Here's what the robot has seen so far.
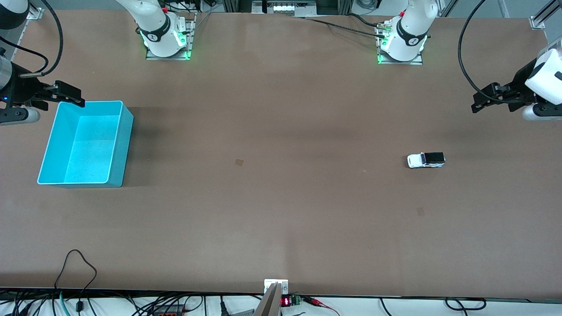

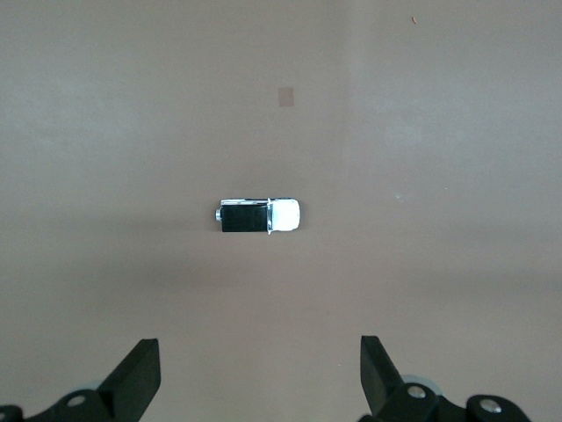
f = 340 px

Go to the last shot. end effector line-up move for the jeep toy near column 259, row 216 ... Left: 28 mm, then up: 27 mm.
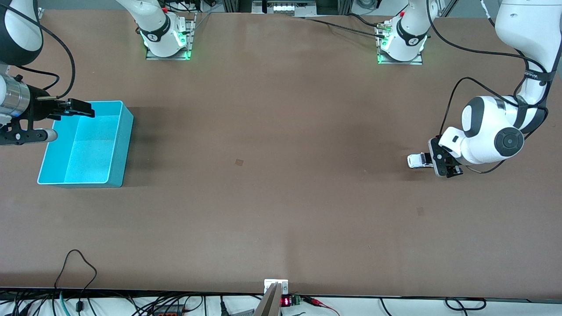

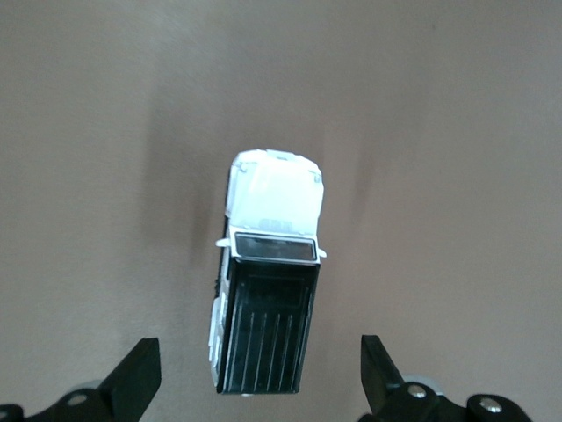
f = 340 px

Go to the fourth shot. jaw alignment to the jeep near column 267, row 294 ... Right: 3 mm, then up: 25 mm.
